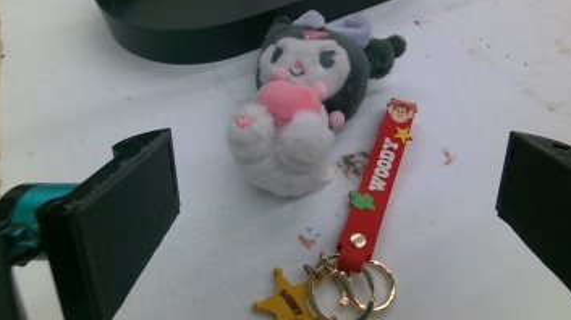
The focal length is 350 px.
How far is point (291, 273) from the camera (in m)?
0.16
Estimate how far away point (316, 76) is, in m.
0.18
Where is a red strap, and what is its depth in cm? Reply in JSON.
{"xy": [369, 197], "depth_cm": 18.0}
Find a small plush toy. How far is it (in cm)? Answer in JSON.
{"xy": [322, 58], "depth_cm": 18.8}
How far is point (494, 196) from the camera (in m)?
0.19
